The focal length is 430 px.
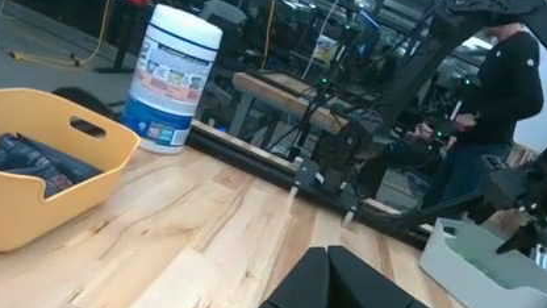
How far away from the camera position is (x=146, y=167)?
2.046 ft

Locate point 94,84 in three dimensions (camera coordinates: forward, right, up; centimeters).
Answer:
(409.2, -167.3, 63.8)

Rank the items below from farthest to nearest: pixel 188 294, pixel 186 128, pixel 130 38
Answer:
pixel 130 38 → pixel 186 128 → pixel 188 294

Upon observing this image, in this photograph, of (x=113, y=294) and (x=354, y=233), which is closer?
(x=113, y=294)

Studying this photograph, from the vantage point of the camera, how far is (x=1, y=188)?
1.012 feet

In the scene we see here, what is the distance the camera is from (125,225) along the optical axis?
0.456 m

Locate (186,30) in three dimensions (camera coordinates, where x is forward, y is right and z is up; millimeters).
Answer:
(647, -128, 180)

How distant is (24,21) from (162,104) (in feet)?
17.439

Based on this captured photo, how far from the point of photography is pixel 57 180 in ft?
1.449

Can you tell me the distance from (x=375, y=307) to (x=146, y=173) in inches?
22.38

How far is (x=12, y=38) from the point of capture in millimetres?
4291

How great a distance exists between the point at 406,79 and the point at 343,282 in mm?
659

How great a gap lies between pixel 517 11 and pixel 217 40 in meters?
0.436

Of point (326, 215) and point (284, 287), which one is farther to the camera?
point (326, 215)

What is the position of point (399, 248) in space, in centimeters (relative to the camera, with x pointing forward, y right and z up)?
(71.2, 21.5, -16.1)

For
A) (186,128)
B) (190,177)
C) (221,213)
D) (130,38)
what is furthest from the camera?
(130,38)

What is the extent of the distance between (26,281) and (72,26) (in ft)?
17.214

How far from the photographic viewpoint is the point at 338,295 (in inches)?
3.27

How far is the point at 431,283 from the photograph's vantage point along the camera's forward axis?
627 mm

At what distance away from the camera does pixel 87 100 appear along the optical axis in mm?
680

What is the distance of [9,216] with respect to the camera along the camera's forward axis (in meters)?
0.323

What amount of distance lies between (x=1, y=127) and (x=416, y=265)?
0.597 m
